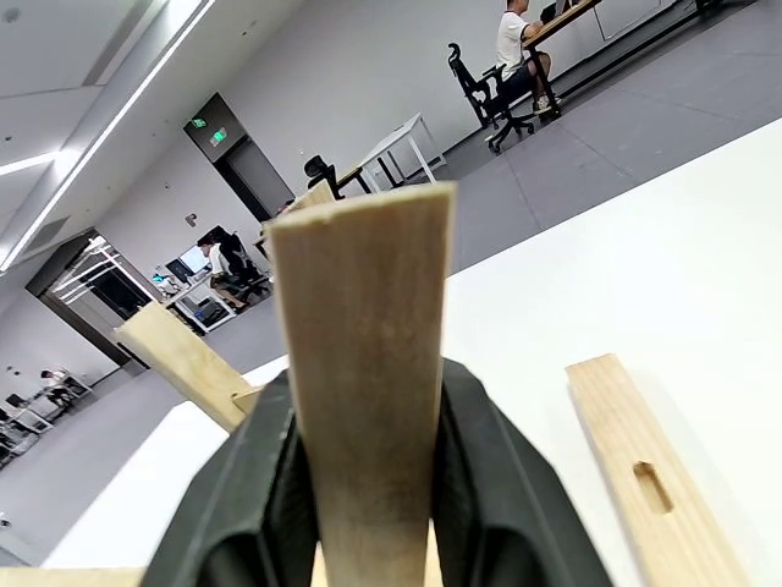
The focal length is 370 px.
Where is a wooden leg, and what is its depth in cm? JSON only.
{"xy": [362, 262], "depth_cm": 5.3}
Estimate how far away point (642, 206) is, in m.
0.404
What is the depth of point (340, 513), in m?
0.071
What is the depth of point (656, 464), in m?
0.205
